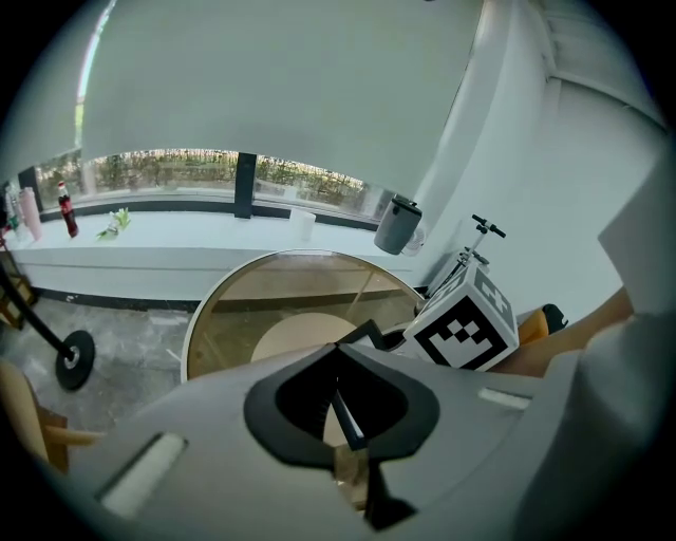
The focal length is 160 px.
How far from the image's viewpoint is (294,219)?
67.9 centimetres

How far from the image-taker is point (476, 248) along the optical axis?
1.004 m

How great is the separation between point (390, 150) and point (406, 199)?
0.315m

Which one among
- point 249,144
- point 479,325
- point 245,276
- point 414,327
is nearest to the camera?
point 479,325

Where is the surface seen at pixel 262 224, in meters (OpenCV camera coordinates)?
(-0.344, -0.202, 0.672)

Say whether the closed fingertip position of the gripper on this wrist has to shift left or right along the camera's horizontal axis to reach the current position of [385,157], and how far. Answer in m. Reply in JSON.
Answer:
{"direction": "right", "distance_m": 0.219}

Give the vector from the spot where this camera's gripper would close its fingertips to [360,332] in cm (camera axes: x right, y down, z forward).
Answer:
(2.4, 3.8, 10.8)

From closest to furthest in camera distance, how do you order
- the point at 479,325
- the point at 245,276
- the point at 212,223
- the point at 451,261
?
1. the point at 479,325
2. the point at 245,276
3. the point at 212,223
4. the point at 451,261

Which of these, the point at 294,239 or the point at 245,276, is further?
the point at 294,239

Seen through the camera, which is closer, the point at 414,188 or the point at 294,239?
the point at 294,239

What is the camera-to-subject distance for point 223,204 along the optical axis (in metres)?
0.620

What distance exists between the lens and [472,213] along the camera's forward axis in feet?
2.907

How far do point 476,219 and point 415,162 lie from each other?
545 millimetres

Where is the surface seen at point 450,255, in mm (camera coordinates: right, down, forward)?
(895, -110, 1117)

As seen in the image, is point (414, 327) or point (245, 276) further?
point (245, 276)

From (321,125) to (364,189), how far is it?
1.834 feet

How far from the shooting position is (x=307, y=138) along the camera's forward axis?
0.518 metres

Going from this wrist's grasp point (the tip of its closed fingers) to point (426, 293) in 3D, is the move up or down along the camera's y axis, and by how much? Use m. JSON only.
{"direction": "down", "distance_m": 0.167}

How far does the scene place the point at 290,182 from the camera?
2.627 feet

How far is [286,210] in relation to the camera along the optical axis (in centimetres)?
76.9

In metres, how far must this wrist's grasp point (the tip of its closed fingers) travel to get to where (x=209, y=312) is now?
0.292

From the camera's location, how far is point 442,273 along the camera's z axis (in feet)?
3.916

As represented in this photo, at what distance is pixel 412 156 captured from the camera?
27.65 inches

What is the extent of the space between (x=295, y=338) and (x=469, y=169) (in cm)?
115.0

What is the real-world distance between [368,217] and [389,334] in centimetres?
103.0

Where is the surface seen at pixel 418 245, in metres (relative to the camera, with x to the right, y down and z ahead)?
(0.472, -0.136, 0.871)

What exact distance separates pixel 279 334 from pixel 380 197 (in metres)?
1.069
